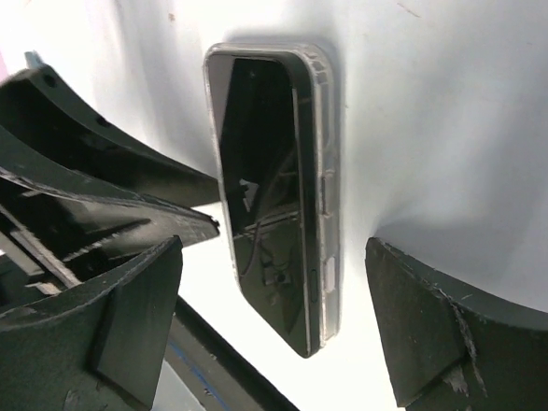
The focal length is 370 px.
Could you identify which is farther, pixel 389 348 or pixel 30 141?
pixel 30 141

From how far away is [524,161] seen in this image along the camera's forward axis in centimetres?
9.9

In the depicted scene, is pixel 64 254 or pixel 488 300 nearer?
pixel 488 300

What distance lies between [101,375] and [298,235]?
9.1 cm

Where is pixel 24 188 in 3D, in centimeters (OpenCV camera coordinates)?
(-11.6, -0.8, 16.9)

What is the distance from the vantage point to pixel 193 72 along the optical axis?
0.665 ft

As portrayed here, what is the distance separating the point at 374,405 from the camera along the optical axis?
7.40 inches

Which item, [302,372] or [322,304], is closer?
[322,304]

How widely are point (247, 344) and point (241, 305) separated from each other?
0.038m

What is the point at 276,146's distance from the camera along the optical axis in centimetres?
14.2

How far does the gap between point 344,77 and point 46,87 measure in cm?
15.7

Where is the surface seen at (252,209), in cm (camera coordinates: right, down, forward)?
(-1.0, 0.2, 17.5)

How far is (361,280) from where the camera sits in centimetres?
16.3

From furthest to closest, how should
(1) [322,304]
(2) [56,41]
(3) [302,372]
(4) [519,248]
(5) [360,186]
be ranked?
1. (2) [56,41]
2. (3) [302,372]
3. (1) [322,304]
4. (5) [360,186]
5. (4) [519,248]

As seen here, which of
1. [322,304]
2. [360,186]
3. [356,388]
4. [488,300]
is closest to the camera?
[488,300]

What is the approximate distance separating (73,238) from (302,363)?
0.152 m

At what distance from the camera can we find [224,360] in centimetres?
33.4

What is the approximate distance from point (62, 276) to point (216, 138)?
0.357 feet

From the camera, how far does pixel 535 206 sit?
10.0cm

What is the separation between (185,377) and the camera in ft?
1.429

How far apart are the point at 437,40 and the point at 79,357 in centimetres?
12.0

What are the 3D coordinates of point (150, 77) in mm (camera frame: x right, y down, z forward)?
(-82, -85, 242)

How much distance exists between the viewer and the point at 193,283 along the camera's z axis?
12.53 inches
